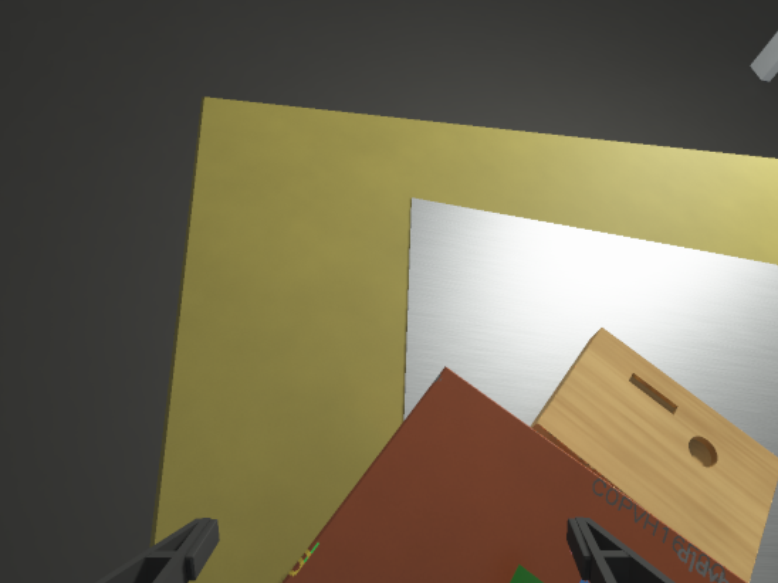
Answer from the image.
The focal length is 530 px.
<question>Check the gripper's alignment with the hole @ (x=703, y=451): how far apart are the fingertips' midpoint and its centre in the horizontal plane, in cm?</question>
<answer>about 19 centimeters</answer>
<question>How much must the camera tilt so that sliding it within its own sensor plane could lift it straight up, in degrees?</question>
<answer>about 54 deg</answer>
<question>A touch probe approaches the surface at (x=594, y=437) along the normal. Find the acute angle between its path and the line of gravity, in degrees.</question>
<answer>about 0 deg</answer>
